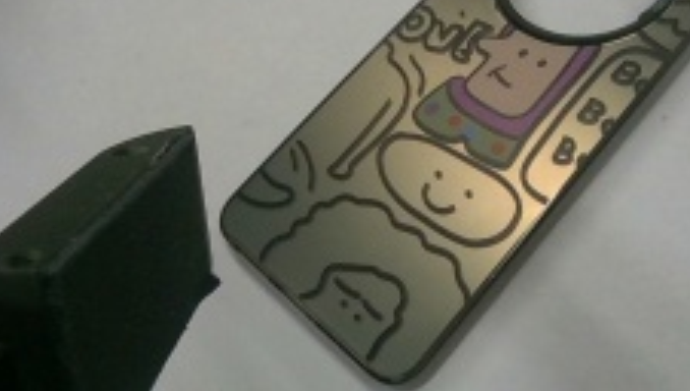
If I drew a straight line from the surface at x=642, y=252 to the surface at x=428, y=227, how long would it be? 0.054 m
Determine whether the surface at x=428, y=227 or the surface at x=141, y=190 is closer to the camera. the surface at x=141, y=190
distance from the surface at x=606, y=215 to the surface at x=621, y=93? 0.033 m
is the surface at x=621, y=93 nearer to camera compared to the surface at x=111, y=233 no
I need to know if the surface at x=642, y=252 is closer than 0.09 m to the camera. no
